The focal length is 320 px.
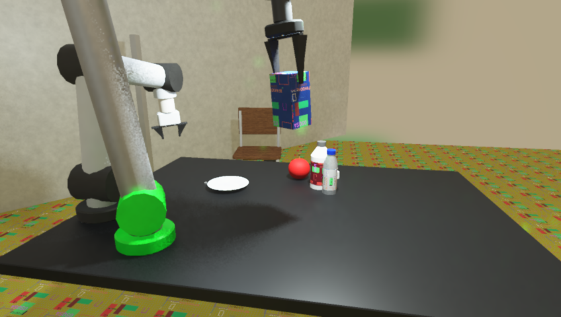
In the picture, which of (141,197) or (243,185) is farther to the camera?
(243,185)

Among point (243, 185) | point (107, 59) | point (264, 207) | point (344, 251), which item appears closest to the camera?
point (107, 59)

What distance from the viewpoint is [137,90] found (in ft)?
8.642

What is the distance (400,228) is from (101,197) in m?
0.786

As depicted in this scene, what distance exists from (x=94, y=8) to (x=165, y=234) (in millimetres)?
478

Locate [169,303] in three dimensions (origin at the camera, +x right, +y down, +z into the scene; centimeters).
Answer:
(-60.0, 78.1, 173.2)

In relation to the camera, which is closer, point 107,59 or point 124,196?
point 107,59

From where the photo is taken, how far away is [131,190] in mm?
691

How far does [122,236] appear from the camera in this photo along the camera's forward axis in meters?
0.724

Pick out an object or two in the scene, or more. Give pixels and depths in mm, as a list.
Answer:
- box (290,100): 758 mm
- bottle (330,173): 1037 mm
- plate (227,183): 1150 mm

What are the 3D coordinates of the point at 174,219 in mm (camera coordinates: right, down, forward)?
(-289, 168, 882)

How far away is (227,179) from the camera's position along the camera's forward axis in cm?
117.0

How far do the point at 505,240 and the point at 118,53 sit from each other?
0.969 m

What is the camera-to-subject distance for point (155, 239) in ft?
2.340

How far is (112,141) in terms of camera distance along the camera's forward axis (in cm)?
65.6

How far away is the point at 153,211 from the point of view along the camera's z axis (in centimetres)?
70.1

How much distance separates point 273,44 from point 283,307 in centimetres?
59.2

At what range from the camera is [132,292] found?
1.812 m
